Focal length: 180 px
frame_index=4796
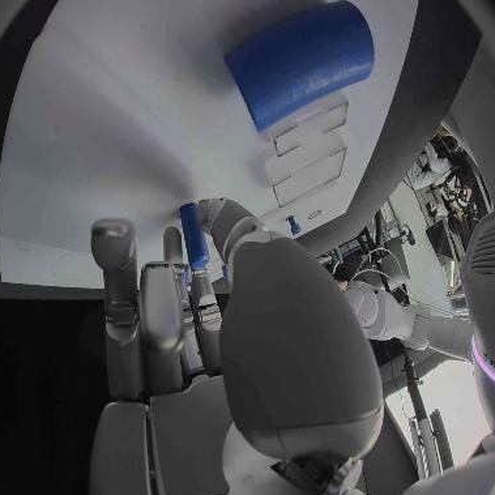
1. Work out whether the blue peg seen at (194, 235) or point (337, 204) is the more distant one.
point (337, 204)
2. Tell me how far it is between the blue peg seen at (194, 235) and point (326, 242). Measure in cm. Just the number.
51.5
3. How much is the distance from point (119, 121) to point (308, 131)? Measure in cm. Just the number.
11.4
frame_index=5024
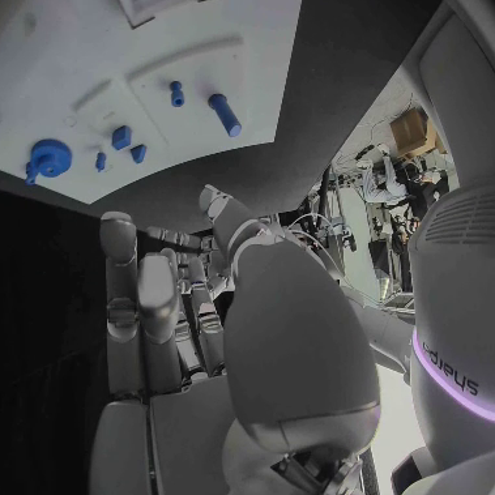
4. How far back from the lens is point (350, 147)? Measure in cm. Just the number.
181.1
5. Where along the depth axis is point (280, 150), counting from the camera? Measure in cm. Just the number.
32.2
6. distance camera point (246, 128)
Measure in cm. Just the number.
24.1
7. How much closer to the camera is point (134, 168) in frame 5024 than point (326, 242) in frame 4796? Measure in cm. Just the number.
29.9
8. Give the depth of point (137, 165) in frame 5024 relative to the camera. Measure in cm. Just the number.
23.9
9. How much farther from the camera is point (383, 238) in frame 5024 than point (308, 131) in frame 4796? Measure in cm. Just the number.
231.4
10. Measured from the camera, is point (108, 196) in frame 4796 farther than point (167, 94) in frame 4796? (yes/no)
Yes.
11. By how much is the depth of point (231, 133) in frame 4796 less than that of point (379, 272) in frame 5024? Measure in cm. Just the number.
233.1
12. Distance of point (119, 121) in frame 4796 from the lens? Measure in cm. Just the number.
6.5
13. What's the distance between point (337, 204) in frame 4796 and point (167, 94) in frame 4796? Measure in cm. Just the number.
27.8
